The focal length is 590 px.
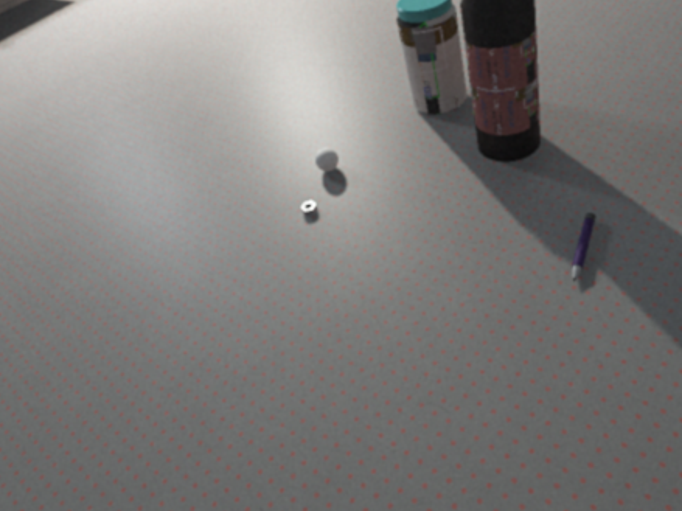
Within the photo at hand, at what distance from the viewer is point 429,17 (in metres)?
0.693

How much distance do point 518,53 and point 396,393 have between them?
362mm

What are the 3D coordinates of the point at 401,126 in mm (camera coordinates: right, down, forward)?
(83, -178, 797)

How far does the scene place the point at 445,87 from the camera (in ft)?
2.490

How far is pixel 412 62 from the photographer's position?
2.448 ft

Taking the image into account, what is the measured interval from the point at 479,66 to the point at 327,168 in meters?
0.235

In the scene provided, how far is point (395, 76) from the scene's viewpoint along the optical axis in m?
0.894

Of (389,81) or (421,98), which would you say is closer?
(421,98)

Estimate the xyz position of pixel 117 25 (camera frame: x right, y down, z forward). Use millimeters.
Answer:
(-533, -548, 1384)

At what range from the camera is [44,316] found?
0.713 meters

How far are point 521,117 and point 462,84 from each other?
15.2 cm

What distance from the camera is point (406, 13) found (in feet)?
2.293

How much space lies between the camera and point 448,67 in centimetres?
74.1

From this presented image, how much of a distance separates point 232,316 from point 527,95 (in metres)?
0.399

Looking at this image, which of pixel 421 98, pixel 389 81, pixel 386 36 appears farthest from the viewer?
pixel 386 36

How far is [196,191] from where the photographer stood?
813 millimetres
